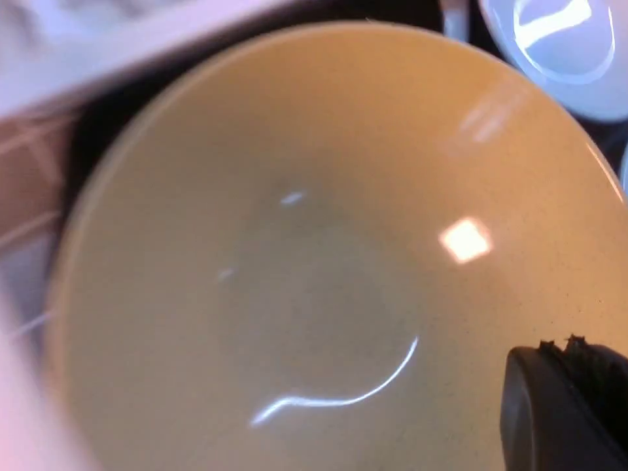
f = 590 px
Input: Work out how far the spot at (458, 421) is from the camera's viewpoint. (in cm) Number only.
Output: 28
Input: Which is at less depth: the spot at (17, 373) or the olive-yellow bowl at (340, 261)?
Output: spot at (17, 373)
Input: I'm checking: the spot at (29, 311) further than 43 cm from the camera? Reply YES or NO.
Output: NO
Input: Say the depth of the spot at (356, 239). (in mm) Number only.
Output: 292
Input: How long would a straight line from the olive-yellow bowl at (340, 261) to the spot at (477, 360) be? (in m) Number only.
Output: 0.08
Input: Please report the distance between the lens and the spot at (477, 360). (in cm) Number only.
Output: 28
